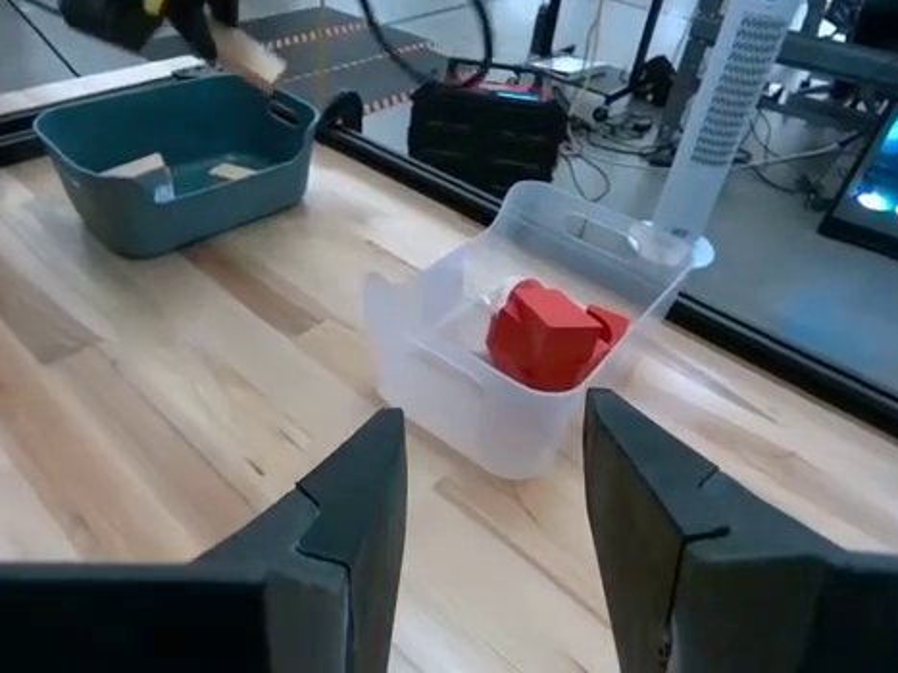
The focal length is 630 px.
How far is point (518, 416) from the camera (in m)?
0.317
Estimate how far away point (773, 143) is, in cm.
286.3
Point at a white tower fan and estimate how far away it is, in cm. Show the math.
Position in the image: (739, 47)
Opposite edges: (693, 104), (748, 123)
Apparent size = sqrt((748 - 693)^2 + (123 - 104)^2) = 58 px
Physical size ≈ 16.3 cm
Distance from the camera = focal length * physical size / apparent size = 630 * 16.3 / 58 = 177.1 cm
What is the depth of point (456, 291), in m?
0.454
